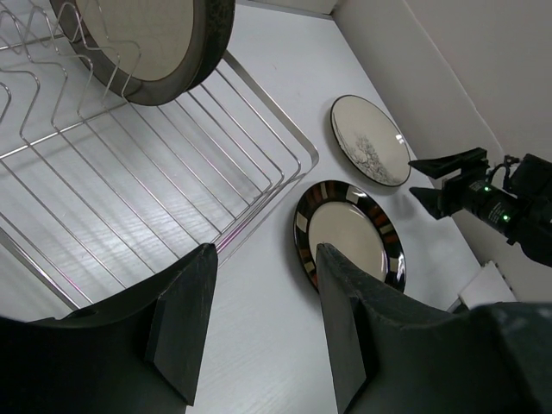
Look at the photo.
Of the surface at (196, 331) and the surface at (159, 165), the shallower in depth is the surface at (196, 331).
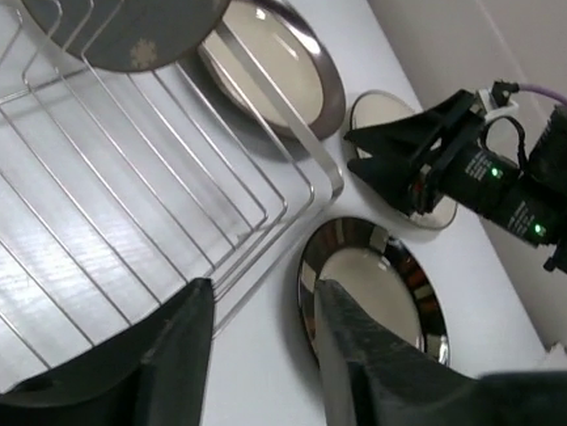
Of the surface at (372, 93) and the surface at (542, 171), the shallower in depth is the surface at (542, 171).
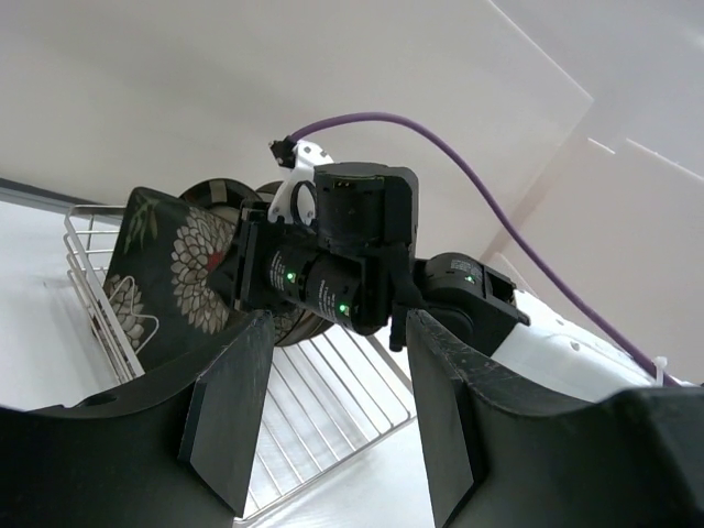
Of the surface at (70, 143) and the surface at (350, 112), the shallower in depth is the surface at (70, 143).
